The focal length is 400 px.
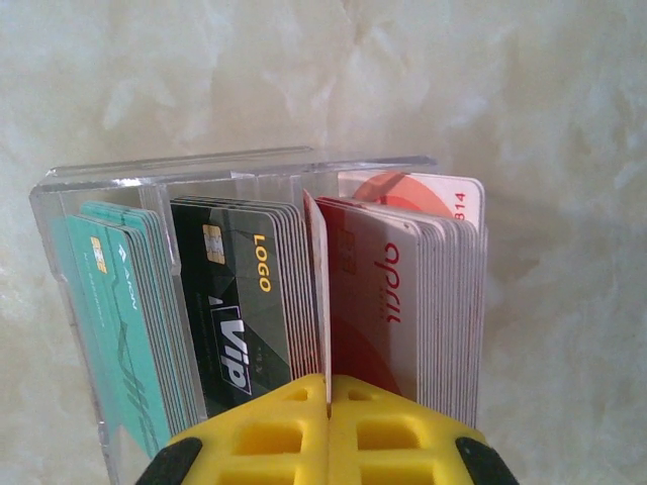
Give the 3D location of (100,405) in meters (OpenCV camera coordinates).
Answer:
(-0.092, 0.066, 0.163)

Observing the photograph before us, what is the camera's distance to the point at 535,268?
181 mm

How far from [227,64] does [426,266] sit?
104 mm

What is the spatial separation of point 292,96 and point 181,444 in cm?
12.0

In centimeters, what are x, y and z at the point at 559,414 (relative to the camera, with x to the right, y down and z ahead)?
(12.4, 8.9, 20.7)

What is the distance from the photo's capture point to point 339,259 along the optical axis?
10.4 cm

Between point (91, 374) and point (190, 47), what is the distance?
0.131 m

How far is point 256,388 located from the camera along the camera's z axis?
11.6 cm

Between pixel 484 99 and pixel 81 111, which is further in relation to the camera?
pixel 484 99

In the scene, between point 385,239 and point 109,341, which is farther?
point 109,341

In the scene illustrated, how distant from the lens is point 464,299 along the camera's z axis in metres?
0.087

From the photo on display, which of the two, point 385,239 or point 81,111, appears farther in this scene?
point 81,111

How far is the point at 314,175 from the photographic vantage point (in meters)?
0.143

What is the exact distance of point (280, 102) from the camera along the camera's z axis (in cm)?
14.5

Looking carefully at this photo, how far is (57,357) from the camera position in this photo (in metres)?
0.156

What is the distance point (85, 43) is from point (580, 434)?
0.289 metres

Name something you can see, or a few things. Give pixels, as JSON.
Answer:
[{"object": "thin credit card", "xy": [324, 293]}, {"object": "clear card box", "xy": [61, 263]}]

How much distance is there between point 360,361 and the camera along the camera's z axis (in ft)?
0.341
